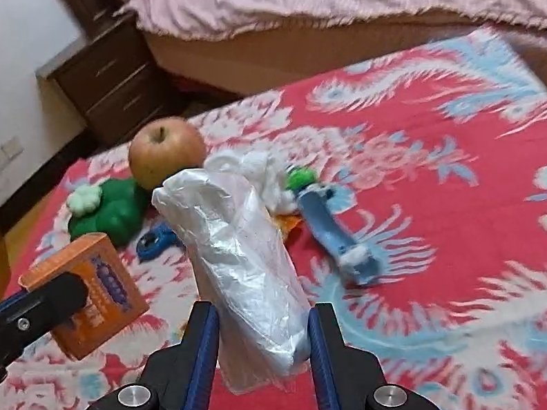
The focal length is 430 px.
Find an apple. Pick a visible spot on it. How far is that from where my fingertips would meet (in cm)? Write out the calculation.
Where the fingertips would meet: at (270, 322), depth ≈ 12.9 cm
Apple: at (166, 148), depth ≈ 34.9 cm
Forward = object depth − fingertip depth = 34.9 − 12.9 = 22.0 cm
Right of the fingertips ≈ -8.5 cm
Down from the fingertips ≈ -8.4 cm
Total distance = √(forward² + right² + down²) = √(22.0² + (-8.5)² + (-8.4)²) = 25.0 cm
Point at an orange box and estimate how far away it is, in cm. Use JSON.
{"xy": [117, 300], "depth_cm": 19.2}
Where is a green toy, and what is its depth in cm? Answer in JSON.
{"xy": [112, 207], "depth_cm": 37.6}
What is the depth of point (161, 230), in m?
0.35
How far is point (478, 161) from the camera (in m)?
0.27
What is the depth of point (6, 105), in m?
1.65
